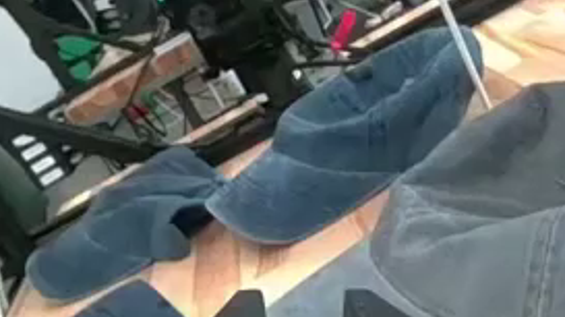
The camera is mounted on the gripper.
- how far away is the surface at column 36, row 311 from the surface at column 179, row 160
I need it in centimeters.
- Approximately 21.4 centimeters.
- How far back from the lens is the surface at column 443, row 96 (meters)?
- Approximately 0.507 meters.
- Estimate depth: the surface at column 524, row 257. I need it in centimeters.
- Approximately 29.5 centimeters.
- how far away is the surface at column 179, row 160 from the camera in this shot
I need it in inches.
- Approximately 28.4 inches.
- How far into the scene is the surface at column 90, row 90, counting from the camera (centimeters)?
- Approximately 191.2 centimeters.
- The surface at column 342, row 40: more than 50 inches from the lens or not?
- Nope.
